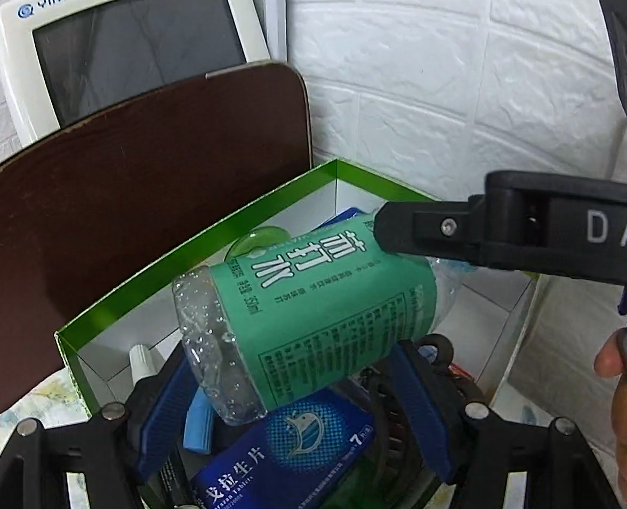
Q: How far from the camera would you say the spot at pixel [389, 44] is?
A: about 7.9 in
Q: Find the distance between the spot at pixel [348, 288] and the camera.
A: about 4.3 in
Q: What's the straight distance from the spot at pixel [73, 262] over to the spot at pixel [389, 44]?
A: about 10.5 in
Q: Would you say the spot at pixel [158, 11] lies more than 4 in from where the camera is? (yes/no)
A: yes
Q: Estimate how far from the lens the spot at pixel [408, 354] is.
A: about 4.0 in
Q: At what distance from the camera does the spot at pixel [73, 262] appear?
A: about 6.5 in
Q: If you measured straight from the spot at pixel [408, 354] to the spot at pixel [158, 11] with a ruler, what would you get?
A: about 10.6 in
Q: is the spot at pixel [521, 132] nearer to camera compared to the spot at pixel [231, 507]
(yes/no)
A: no
